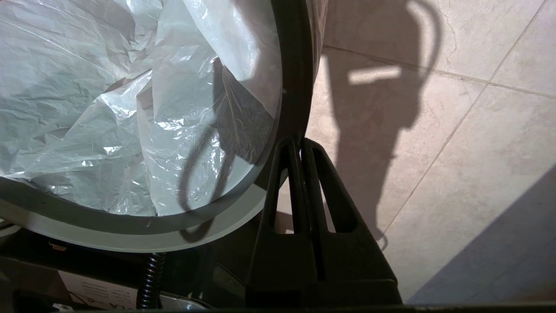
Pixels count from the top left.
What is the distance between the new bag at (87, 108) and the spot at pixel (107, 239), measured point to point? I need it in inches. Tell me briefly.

Around 3.6 inches.

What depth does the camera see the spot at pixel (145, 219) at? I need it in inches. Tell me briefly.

Roughly 7.5 inches.

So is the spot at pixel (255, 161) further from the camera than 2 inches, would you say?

Yes

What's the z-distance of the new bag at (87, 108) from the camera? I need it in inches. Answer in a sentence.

It's roughly 7.5 inches from the lens.

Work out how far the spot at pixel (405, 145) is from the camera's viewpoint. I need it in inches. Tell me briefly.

Around 17.6 inches.

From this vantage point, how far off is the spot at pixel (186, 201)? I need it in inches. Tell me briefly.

Estimated at 7.1 inches.

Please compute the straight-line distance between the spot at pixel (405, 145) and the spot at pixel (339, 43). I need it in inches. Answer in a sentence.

That's roughly 7.8 inches.

